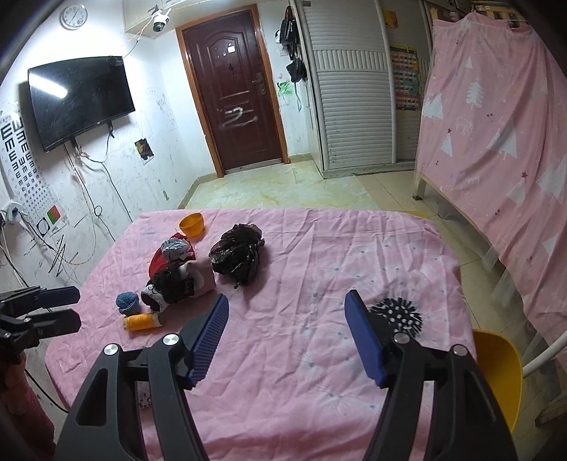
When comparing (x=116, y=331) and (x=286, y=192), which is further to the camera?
(x=286, y=192)

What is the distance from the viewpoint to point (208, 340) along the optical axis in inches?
3.28

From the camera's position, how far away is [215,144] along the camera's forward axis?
2307mm

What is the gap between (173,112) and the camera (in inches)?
75.90

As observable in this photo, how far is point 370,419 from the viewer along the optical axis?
0.334 feet

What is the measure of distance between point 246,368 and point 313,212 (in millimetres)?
214

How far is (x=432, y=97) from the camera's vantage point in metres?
0.962

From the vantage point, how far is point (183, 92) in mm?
1799

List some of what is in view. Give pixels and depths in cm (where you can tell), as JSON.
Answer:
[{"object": "black spiky ball", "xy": [402, 316], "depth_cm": 17.0}, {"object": "yellow chair", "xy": [498, 372]}]

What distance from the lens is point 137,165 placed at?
4.472ft

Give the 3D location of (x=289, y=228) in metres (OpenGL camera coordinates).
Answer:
(0.006, 0.018, -0.286)

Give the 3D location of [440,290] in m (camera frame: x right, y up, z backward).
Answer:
(0.155, -0.048, -0.173)

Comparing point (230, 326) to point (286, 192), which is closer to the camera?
point (230, 326)

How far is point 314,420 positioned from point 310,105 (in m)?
2.081

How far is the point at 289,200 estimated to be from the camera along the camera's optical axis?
1.824 meters

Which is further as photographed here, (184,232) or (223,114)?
(223,114)

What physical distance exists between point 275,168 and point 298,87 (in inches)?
38.55

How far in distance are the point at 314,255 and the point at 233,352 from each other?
0.450 feet
